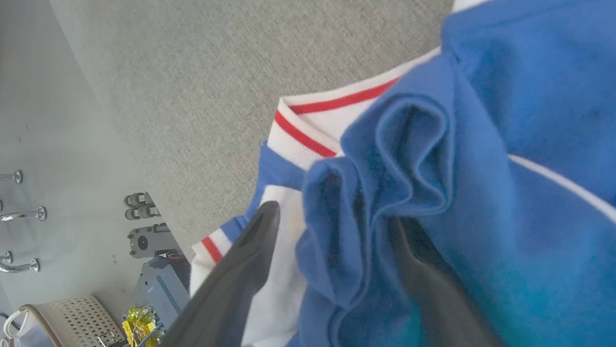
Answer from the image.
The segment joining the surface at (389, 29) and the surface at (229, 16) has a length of 8.4 cm.
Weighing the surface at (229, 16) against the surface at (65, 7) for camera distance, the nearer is the surface at (229, 16).
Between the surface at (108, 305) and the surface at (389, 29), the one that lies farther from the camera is the surface at (108, 305).
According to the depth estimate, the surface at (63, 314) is 104.6 cm from the camera.
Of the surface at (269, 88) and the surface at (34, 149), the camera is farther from the surface at (34, 149).
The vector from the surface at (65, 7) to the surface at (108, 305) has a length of 128.5 cm.
